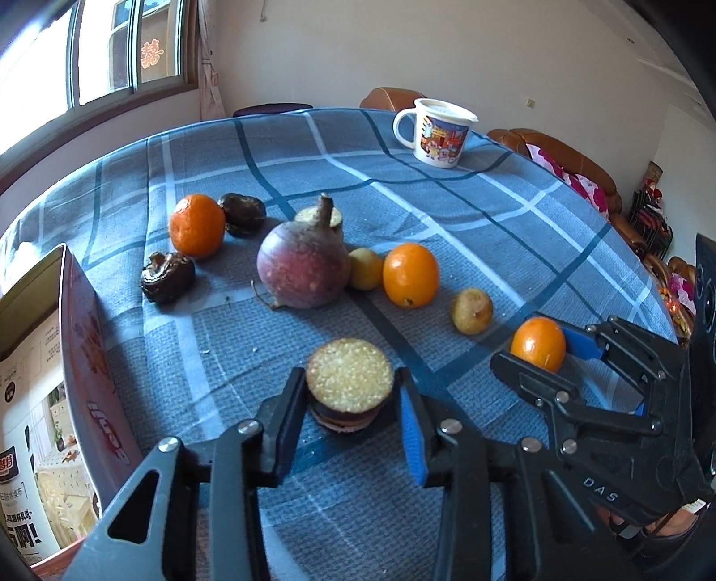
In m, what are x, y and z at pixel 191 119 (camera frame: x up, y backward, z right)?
(1.425, -1.466, -1.214)

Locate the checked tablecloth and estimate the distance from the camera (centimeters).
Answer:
(448, 224), 24.1 centimeters

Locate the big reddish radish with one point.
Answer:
(304, 268)

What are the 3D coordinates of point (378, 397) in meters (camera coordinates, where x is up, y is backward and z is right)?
(-0.033, -0.096, 0.011)

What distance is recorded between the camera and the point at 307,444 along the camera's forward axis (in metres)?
0.107

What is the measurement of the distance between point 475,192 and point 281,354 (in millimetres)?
333

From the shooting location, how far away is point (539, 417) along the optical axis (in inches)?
4.80

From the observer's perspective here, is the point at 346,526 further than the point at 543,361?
No

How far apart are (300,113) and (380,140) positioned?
0.433ft

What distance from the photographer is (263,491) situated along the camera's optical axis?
8.9 centimetres

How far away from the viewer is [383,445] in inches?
4.34

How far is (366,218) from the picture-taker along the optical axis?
0.232 meters

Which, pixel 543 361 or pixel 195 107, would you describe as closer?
pixel 543 361

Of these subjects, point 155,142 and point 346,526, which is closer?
point 346,526

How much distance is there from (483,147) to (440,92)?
213.0 cm

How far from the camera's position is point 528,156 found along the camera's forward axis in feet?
5.659

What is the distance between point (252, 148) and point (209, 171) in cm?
6.7

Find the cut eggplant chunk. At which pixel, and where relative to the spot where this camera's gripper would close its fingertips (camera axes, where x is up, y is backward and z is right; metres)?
[349,385], offset (0.005, 0.031, 0.000)

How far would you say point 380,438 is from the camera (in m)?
0.112

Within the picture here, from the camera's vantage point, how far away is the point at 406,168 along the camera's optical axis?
13.40 inches
